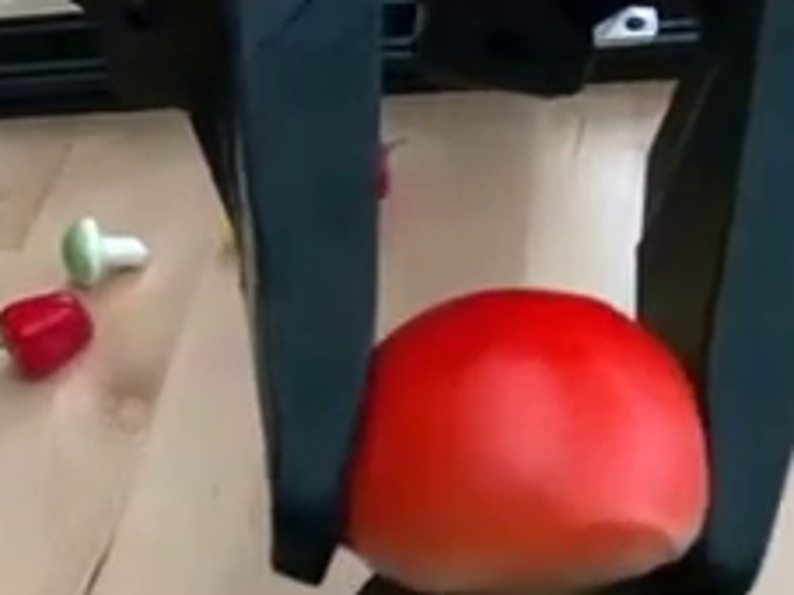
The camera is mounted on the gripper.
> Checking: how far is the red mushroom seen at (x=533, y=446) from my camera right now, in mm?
80 mm.
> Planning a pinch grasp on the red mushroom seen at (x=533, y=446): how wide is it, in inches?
Close to 1.0 in.
